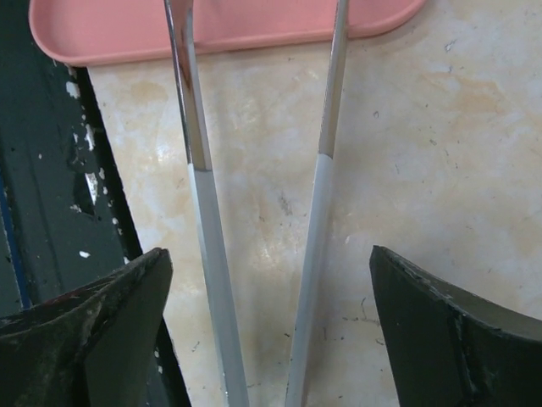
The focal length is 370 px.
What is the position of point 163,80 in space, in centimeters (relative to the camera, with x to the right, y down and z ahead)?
(-5.9, -6.7, 20.1)

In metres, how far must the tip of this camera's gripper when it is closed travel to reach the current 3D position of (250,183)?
0.046

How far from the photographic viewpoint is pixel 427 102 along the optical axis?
0.167m

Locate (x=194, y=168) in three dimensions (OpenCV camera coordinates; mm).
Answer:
(-36, -17, 175)

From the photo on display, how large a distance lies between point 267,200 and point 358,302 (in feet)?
0.207

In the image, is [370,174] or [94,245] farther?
[94,245]

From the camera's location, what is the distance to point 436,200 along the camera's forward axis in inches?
6.29

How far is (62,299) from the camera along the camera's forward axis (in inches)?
3.72

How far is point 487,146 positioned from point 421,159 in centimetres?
2.9

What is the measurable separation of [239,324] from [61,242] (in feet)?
0.352

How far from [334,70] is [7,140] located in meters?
0.190

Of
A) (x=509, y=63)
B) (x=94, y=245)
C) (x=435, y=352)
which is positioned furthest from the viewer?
(x=94, y=245)

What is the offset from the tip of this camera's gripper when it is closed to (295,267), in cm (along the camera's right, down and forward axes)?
(1.2, 0.8, 2.1)

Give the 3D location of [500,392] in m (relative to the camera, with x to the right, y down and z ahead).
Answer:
(0.042, 0.035, 0.065)

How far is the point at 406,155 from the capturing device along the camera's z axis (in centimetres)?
16.6

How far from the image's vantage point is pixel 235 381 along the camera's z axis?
0.543ft

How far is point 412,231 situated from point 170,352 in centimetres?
12.8

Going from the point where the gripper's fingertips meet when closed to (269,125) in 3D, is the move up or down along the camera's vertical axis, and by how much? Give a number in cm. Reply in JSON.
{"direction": "up", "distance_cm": 6.1}

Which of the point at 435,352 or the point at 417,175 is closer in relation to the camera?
the point at 435,352

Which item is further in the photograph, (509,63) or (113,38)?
(113,38)

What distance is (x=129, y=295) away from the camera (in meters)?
0.110

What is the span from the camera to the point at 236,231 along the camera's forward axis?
0.179m

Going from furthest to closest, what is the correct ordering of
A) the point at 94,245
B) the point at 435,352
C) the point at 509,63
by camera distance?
1. the point at 94,245
2. the point at 509,63
3. the point at 435,352

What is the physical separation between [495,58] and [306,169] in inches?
3.92

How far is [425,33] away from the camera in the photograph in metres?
0.172

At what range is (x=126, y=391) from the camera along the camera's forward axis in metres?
0.108

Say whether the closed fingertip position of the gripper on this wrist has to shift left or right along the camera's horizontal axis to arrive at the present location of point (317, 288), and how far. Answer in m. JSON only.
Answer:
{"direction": "right", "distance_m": 0.021}
